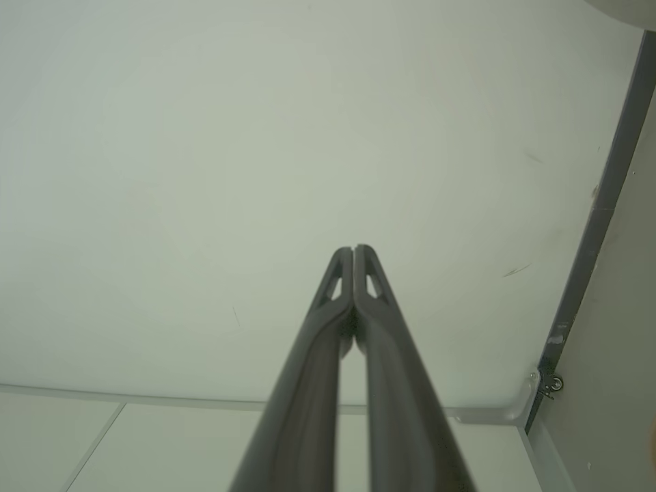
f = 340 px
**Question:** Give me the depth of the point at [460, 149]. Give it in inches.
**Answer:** 27.8 inches

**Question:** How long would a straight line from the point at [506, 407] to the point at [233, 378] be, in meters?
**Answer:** 0.782 meters

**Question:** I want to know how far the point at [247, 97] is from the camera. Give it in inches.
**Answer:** 28.0 inches

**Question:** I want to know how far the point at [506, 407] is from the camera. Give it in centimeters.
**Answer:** 88.3 centimeters

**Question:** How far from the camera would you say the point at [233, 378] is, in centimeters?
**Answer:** 97.7 centimeters

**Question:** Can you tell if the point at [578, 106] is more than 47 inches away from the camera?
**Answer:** No

